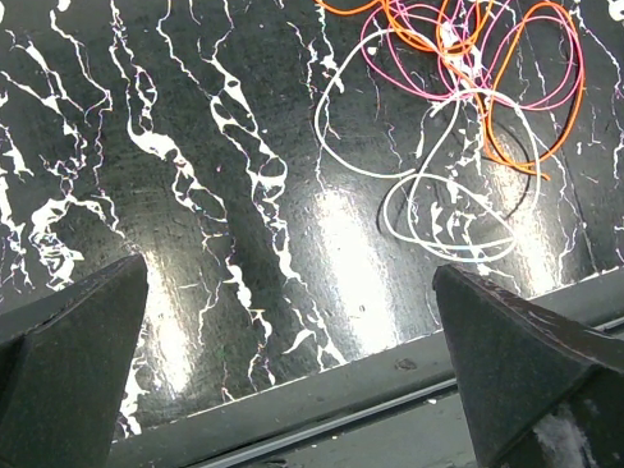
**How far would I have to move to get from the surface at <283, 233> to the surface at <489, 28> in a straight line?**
Approximately 20.3 cm.

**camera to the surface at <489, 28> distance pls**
It's about 34.3 cm away.

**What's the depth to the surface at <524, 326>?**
9.8 cm.

